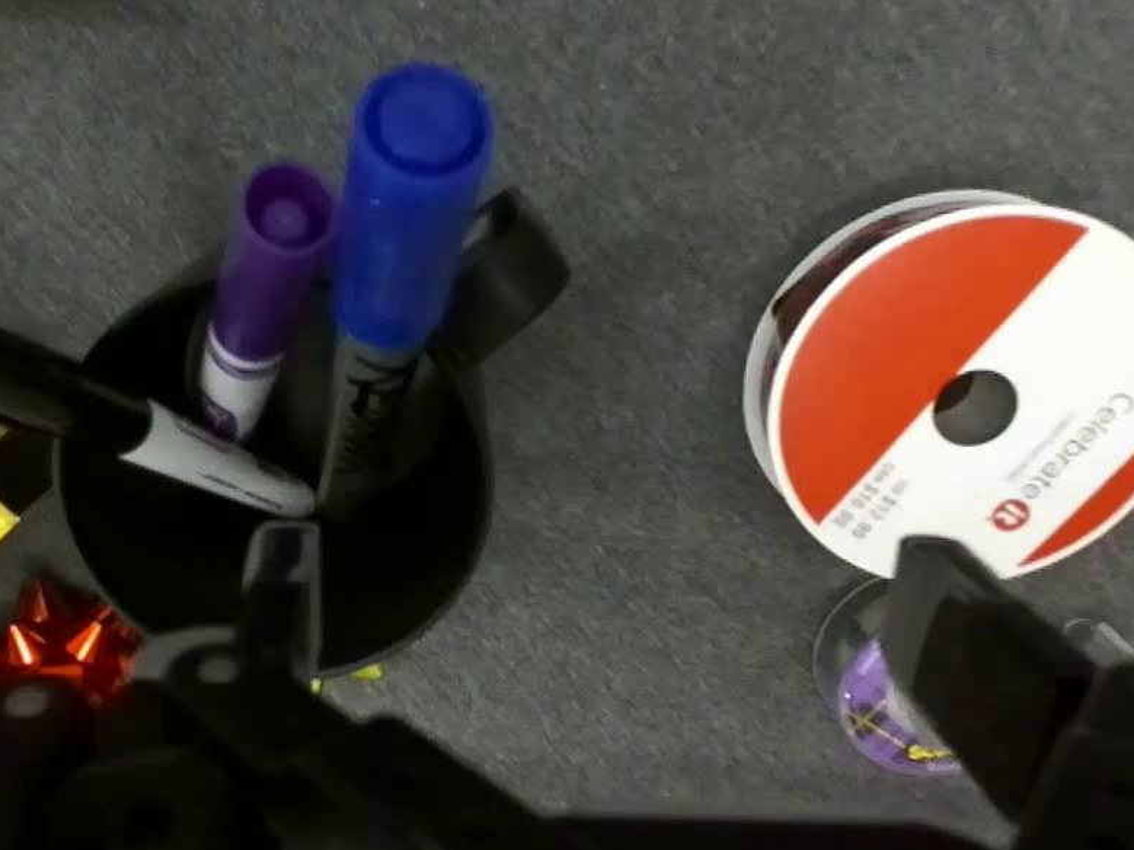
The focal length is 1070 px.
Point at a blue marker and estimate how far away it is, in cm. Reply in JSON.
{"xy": [424, 115], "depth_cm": 11.3}
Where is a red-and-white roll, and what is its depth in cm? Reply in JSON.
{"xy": [974, 290], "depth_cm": 25.2}
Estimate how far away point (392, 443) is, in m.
0.212
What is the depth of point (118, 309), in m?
0.297
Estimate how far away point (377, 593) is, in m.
0.225
